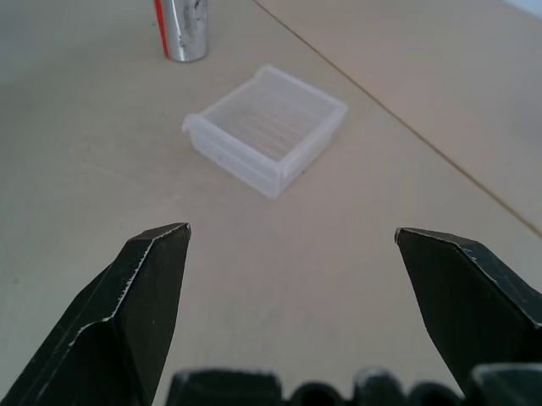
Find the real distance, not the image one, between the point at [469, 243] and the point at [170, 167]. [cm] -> 25.5 cm
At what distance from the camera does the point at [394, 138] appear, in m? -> 0.336 m
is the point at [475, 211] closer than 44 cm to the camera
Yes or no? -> yes
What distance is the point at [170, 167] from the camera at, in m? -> 0.292 m
